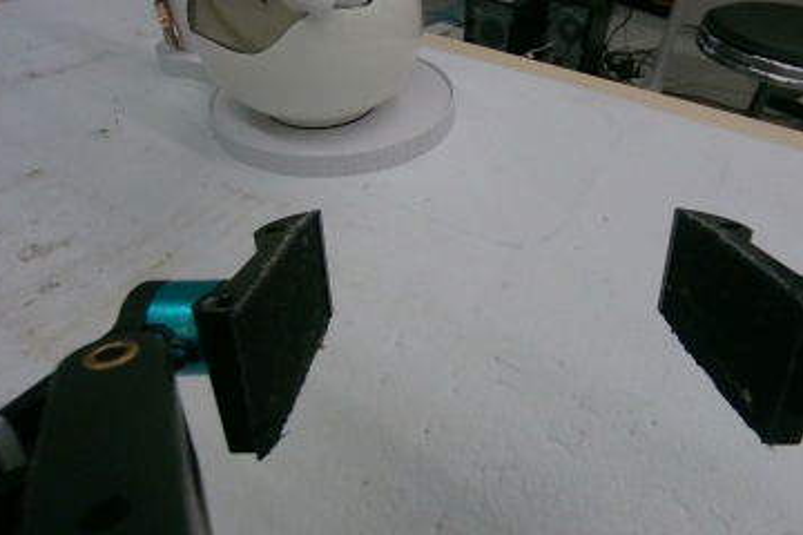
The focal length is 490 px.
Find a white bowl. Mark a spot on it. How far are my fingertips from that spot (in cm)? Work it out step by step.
Where the fingertips would meet: at (495, 295), depth ≈ 11.2 cm
White bowl: at (333, 67), depth ≈ 25.6 cm
Ahead = object depth - fingertip depth = 25.6 - 11.2 = 14.4 cm
Right of the fingertips ≈ -7.4 cm
Down from the fingertips ≈ -11.2 cm
Total distance = sqrt(ahead^2 + right^2 + down^2) = sqrt(14.4^2 + (-7.4)^2 + (-11.2)^2) = 19.7 cm
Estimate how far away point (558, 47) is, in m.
1.64
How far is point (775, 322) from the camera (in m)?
0.08
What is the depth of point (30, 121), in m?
0.33
